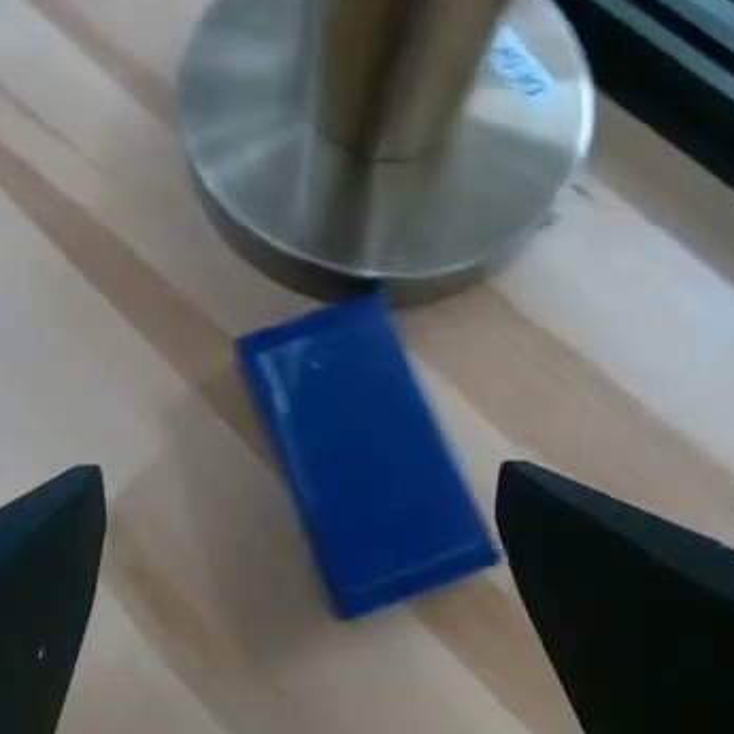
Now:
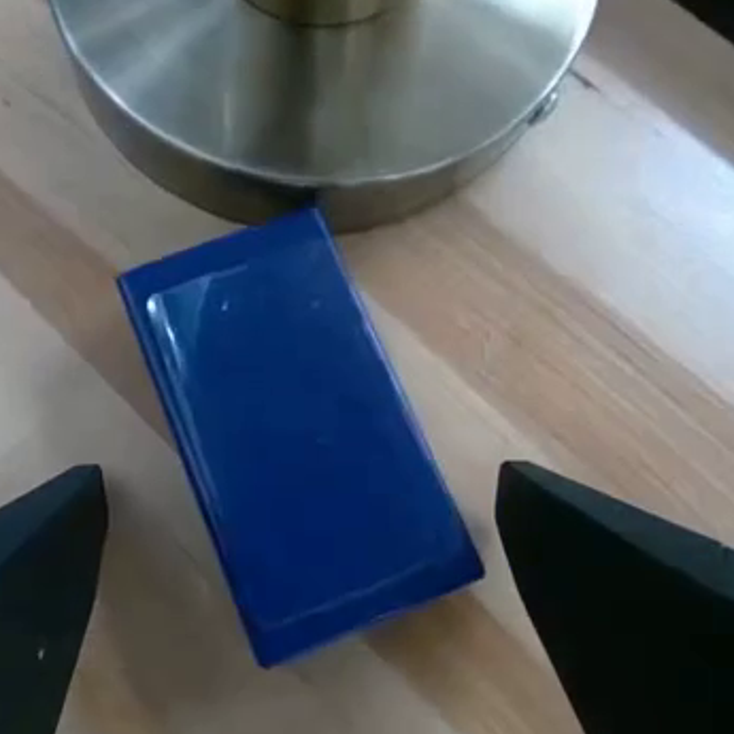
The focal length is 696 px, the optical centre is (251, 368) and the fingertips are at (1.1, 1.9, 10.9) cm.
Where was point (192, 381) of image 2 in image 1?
[291, 418]
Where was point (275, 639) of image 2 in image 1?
[352, 600]
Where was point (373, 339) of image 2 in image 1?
[420, 388]
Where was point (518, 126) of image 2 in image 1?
[531, 233]
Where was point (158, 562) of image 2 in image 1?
[253, 547]
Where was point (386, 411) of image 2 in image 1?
[430, 441]
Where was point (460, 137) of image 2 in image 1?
[487, 240]
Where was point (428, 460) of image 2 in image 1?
[459, 476]
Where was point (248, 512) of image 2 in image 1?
[333, 511]
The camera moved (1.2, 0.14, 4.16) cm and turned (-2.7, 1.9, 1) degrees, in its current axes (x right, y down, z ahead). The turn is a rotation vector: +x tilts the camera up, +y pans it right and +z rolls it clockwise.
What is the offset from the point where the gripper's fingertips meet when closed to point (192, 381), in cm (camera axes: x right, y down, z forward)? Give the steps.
Same point in image 1: (291, 418)
Lens distortion: small
With the camera's turn undone = (291, 418) rotated by (2.7, -1.9, -1) degrees = (268, 385)
Shift in x = 268 - 192 = 76 px
Pixels from centre = 268 - 251 = 17 px
Depth = (focal length * move right - pixels from centre * move ahead) / shift = (696 * 1.2 - 17 * 4.16) / 76 = (835.2 - 70.72) / 76 = 764.48 / 76 = 10.1 cm
Right of the camera = (x - centre x) * depth / focal length = (192 - 251) * 10.1 / 696 = -0.9 cm
Down from the camera = (y - centre y) * depth / focal length = (381 - 368) * 10.1 / 696 = 0.2 cm
Offset = (right, down, depth) - fingertips = (-0.9, 0.2, 10.1) - (1.1, 1.9, 10.9) = (-2.0, -1.7, -0.8) cm
Between the fingers? no
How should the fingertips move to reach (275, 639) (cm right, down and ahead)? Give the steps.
Same point in image 1: (352, 600)
Lens distortion: small
With the camera's turn undone = (352, 600) rotated by (2.7, -1.9, -1) degrees = (331, 562)
Shift in y = 562 - 639 = -77 px
Pixels from centre = 562 - 368 = 194 px
Depth = (focal length * move down - pixels from centre * move ahead) / shift = (696 * 0.14 - 194 * 4.16) / (-77) = (97.44 - 807.04) / (-77) = -709.6 / (-77) = 9.2 cm
Right of the camera = (x - centre x) * depth / focal length = (275 - 251) * 9.2 / 696 = 0.3 cm
Down from the camera = (y - centre y) * depth / focal length = (639 - 368) * 9.2 / 696 = 3.6 cm
Offset = (right, down, depth) - fingertips = (0.3, 3.6, 9.2) - (1.1, 1.9, 10.9) = (-0.8, 1.7, -1.7) cm
Between the fingers? maybe
